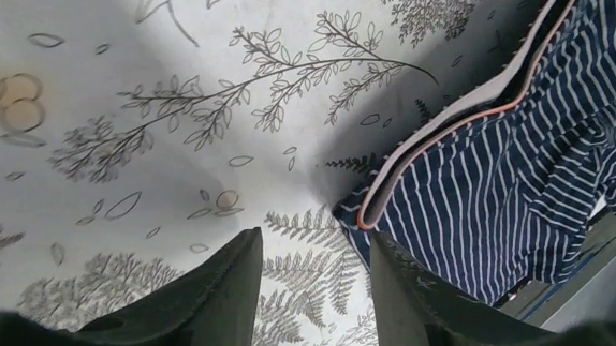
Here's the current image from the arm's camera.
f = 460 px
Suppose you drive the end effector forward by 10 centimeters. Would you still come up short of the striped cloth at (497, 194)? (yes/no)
no
